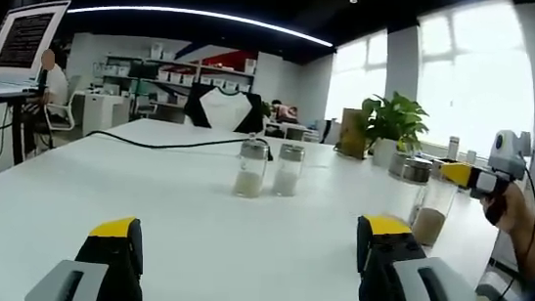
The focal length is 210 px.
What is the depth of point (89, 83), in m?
4.133
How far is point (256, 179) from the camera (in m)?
0.326
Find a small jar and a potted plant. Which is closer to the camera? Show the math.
Small jar: at (254, 150), depth ≈ 32.1 cm
Potted plant: at (395, 119), depth ≈ 79.3 cm
Depths: 32.1 < 79.3
Closer to the camera: small jar
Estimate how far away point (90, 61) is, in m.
4.097
